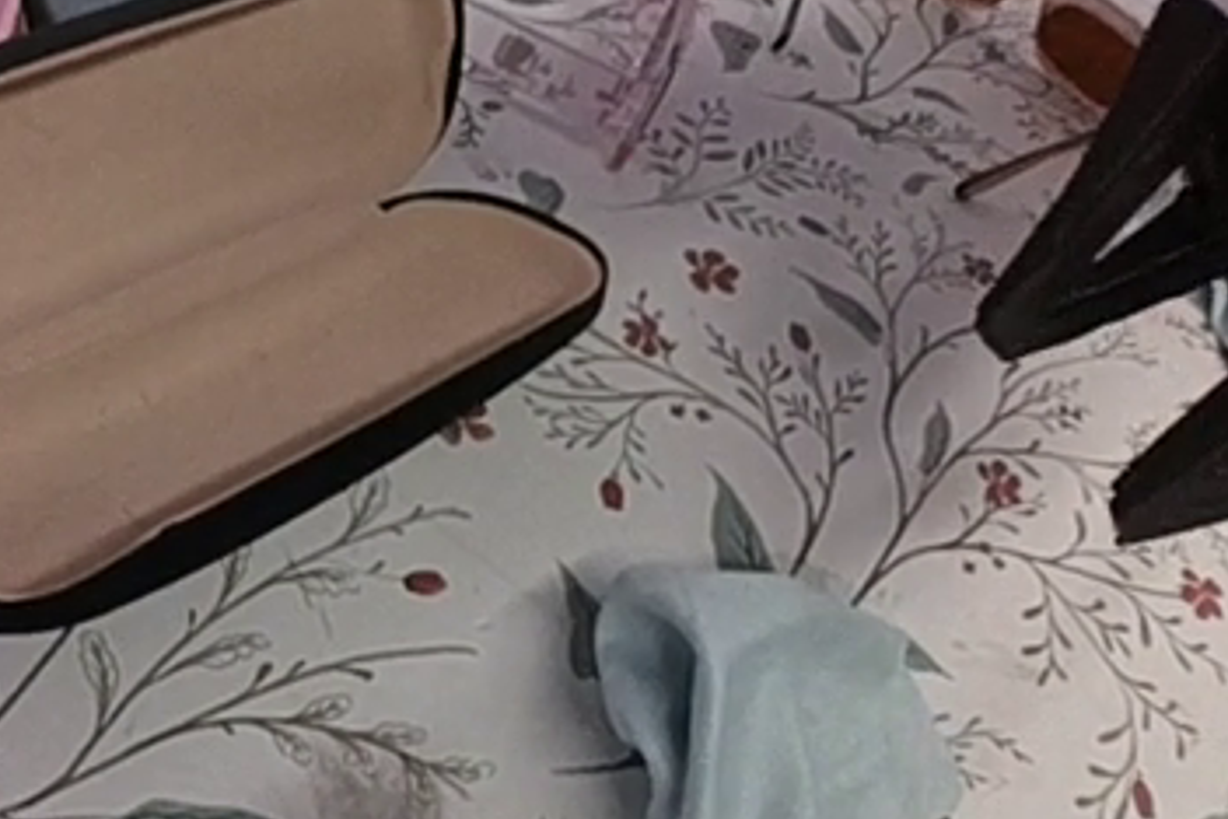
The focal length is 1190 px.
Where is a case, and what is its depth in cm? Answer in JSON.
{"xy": [113, 253], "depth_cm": 23.0}
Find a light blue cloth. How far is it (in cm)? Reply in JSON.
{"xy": [774, 715], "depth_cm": 20.0}
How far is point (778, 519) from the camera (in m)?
0.263
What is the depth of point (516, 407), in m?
0.262
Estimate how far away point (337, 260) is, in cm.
26.2
